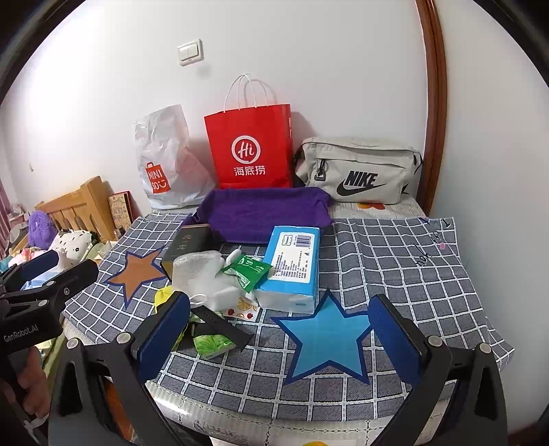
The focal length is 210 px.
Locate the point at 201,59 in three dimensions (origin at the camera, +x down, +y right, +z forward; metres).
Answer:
(-0.571, -0.254, 0.480)

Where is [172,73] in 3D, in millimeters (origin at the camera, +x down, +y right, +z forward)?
(-559, -371, 507)

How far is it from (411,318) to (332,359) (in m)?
0.15

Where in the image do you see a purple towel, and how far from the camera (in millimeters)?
(261,213), 560 millimeters

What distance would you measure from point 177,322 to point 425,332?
33.8cm

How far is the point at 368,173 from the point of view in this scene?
521 mm

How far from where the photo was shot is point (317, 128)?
605mm

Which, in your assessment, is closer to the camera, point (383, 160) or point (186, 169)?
point (383, 160)

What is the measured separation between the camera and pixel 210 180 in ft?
2.09

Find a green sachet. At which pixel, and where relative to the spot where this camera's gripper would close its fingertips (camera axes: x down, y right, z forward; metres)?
(245, 271), offset (0.024, -0.054, 0.204)

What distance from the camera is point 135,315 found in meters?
0.32

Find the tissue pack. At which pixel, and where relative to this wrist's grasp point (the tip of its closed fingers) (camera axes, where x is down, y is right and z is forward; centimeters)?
[293,264], offset (1.2, 2.2, 19.8)

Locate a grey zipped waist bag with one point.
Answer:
(360, 172)

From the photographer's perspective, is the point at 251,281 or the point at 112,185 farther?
the point at 112,185

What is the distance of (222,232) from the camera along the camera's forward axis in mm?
453

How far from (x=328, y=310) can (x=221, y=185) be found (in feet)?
1.65

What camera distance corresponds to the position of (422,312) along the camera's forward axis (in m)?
0.28

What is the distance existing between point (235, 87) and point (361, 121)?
1.362 ft

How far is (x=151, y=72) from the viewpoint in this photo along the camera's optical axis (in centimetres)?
49.8

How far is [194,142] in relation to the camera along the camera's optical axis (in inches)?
26.33

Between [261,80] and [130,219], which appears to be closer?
[261,80]
